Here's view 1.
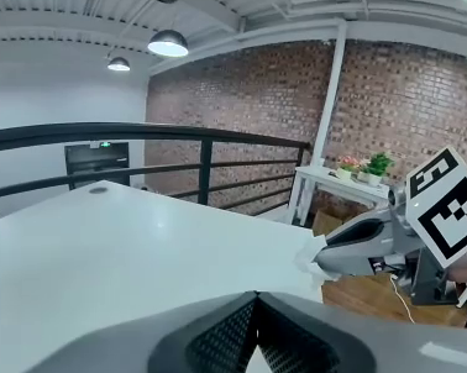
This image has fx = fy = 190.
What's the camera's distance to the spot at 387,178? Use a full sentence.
The spot at 387,178 sits 1.69 m from the camera.
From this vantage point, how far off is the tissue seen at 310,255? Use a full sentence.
Measured from the camera, the tissue seen at 310,255 is 0.20 m away.
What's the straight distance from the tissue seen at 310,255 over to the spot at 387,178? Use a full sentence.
Between the tissue seen at 310,255 and the spot at 387,178, the distance is 2.21 m.
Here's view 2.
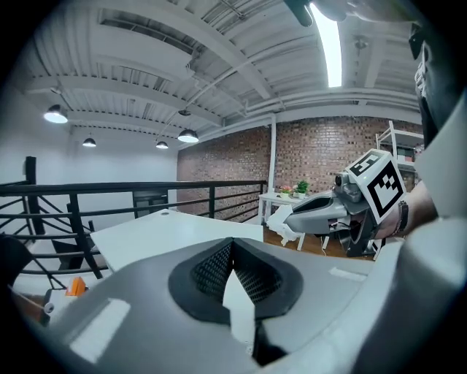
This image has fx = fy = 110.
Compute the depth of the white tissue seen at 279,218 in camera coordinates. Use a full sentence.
From the lens, the white tissue seen at 279,218 is about 0.17 m away.
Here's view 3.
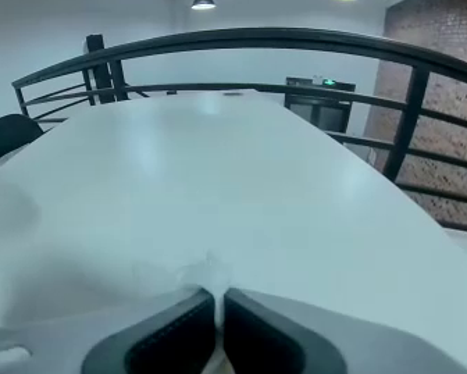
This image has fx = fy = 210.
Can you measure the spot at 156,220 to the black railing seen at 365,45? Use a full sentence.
distance from the spot at 156,220 to the black railing seen at 365,45 is roughly 0.88 m
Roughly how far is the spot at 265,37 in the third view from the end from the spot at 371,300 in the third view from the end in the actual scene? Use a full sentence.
The Euclidean distance from the spot at 265,37 in the third view from the end to the spot at 371,300 in the third view from the end measures 3.64 m.
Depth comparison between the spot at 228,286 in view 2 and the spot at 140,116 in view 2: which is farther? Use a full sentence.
From the camera's viewpoint, the farther of the spot at 228,286 in view 2 and the spot at 140,116 in view 2 is the spot at 140,116 in view 2.
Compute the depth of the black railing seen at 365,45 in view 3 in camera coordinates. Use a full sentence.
The black railing seen at 365,45 in view 3 is at a depth of 0.61 m.
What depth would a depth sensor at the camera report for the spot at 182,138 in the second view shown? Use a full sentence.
The scene depth at the spot at 182,138 in the second view shown is 2.45 m.
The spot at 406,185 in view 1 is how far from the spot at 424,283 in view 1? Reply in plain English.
Straight-line distance, the spot at 424,283 in view 1 to the spot at 406,185 in view 1: 0.10 m.
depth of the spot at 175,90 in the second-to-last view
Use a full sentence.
Measured from the camera, the spot at 175,90 in the second-to-last view is 1.94 m away.
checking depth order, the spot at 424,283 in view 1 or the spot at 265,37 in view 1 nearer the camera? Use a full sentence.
Comparing the spot at 424,283 in view 1 with the spot at 265,37 in view 1, the nearer to the camera is the spot at 424,283 in view 1.
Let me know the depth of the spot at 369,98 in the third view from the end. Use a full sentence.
The picture puts the spot at 369,98 in the third view from the end at a depth of 1.72 m.
